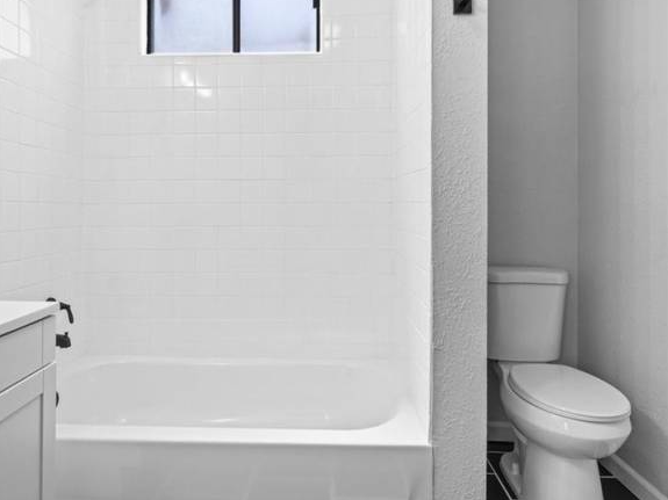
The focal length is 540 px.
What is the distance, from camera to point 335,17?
8.35 ft

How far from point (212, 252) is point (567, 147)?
5.83 ft

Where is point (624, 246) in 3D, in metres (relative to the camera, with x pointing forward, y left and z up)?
(2.28, -1.18, 0.02)

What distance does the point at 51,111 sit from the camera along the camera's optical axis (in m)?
2.24

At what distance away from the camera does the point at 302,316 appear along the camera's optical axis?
8.66 ft

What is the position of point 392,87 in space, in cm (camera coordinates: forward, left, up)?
(256, -27, 77)

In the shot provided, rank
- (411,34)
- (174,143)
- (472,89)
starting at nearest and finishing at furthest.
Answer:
(472,89), (411,34), (174,143)

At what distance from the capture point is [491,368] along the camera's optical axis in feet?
8.55

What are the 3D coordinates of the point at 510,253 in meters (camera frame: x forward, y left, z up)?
(2.66, -0.85, -0.01)

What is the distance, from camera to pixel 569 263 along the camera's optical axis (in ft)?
8.77

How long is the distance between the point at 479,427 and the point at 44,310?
1297mm

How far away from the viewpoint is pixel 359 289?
2632mm

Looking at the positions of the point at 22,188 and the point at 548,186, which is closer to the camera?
the point at 22,188

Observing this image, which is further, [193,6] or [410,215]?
[193,6]

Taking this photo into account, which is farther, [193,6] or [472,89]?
[193,6]

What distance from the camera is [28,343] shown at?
3.63 ft

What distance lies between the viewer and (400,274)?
244 centimetres

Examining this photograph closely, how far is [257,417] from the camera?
8.28ft

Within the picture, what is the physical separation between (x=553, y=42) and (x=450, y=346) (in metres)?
1.70

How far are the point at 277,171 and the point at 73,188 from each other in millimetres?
949

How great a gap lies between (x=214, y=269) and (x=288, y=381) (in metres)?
0.63

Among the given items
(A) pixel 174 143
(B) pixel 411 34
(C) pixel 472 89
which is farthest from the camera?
(A) pixel 174 143

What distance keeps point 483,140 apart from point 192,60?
4.99 feet
